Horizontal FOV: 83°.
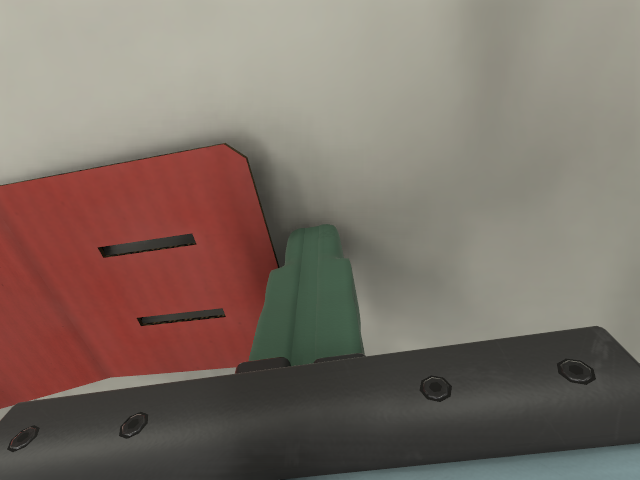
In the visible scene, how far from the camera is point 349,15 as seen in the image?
0.116 m

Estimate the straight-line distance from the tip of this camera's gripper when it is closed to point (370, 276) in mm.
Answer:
29

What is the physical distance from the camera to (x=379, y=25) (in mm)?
117

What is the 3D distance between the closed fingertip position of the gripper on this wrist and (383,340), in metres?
0.063

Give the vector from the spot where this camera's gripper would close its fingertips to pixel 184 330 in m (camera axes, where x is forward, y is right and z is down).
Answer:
(0.009, -0.060, 0.038)

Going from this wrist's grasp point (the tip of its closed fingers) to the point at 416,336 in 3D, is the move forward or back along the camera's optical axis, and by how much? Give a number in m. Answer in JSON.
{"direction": "forward", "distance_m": 0.026}

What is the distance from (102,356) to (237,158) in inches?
4.94

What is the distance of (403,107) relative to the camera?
0.129 metres

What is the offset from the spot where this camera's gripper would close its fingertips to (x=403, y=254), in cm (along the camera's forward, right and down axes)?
(0.5, 3.8, 0.3)

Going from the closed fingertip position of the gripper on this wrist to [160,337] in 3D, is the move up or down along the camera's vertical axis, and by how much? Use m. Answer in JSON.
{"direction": "down", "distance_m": 0.042}

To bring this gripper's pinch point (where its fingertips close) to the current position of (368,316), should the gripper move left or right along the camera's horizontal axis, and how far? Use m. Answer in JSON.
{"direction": "right", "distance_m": 0.024}

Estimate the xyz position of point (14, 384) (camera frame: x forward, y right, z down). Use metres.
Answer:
(0.181, -0.153, 0.073)

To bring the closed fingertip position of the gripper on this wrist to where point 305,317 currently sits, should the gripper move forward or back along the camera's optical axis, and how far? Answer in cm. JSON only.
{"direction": "back", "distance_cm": 5.5}

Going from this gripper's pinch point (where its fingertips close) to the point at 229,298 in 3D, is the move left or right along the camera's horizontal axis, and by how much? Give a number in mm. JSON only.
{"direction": "left", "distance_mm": 37}

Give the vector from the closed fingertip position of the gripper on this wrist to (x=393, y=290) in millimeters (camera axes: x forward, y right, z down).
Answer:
(13, 35, 20)

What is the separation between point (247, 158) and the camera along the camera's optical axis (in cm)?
12.3

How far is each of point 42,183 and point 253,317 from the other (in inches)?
3.69

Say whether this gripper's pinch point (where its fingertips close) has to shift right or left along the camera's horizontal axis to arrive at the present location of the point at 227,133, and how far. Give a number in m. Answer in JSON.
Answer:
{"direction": "left", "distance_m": 0.032}

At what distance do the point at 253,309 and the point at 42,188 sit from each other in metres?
0.091

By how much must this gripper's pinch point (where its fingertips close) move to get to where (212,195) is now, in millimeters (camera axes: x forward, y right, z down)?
(-23, -37, -19)
